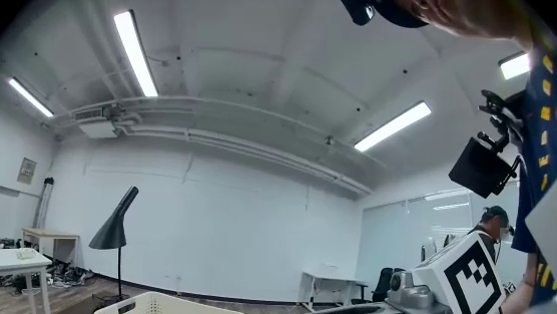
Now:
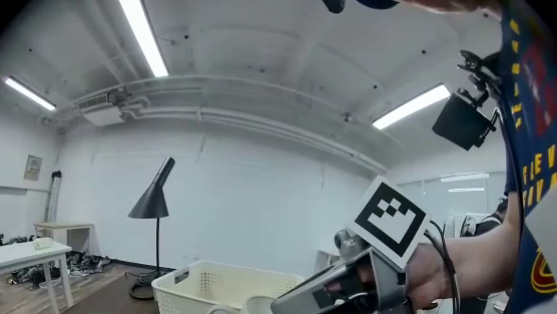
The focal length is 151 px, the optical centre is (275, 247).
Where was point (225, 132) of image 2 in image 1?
[212, 154]
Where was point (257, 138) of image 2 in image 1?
[243, 161]
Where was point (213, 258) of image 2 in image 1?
[195, 279]
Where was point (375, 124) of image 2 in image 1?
[357, 147]
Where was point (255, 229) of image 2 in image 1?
[238, 250]
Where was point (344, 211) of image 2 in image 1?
[327, 232]
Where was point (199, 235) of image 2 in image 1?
[181, 255]
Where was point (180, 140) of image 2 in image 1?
[168, 160]
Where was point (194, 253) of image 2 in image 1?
[176, 273]
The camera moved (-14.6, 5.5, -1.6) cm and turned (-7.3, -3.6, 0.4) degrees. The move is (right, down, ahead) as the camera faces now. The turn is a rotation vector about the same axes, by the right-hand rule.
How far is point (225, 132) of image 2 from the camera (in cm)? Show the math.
Same point in image 1: (212, 154)
Lens distortion: too large to triangulate
Estimated depth ~ 238.2 cm
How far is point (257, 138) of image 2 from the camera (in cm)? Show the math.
Same point in image 1: (243, 161)
Lens distortion: too large to triangulate
Estimated depth ~ 253.8 cm
